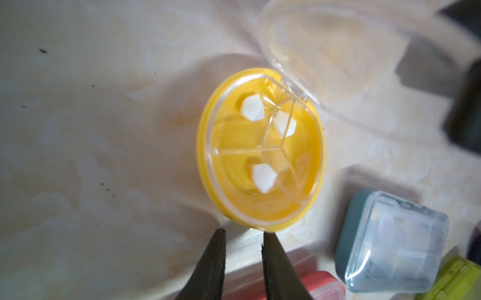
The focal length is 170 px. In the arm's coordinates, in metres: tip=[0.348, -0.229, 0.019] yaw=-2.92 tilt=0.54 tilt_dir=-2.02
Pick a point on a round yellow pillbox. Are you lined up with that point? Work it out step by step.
Round yellow pillbox: pixel (234, 148)
Going straight down, the gripper lands at: (237, 235)
Gap right in the image: about -0.004 m
Gap up in the image: about 0.050 m
Image right, in the arm's axes = (cos(yaw), sin(yaw)) = (cos(-2.92), sin(-2.92)) = (-0.976, -0.220)
Image up, in the arm's axes = (-sin(yaw), cos(yaw)) = (0.220, -0.976)
Move = gap right * image right + gap up * image up = -0.004 * (-0.976, -0.220) + 0.050 * (0.220, -0.976) = (0.015, -0.048) m
New position = tip + move = (0.348, -0.229) + (0.015, -0.048) = (0.363, -0.277) m
Length of the move = sqrt(0.015^2 + (-0.048)^2) = 0.050 m
Lined up (within 0.02 m)? 0.050 >= 0.02, so no
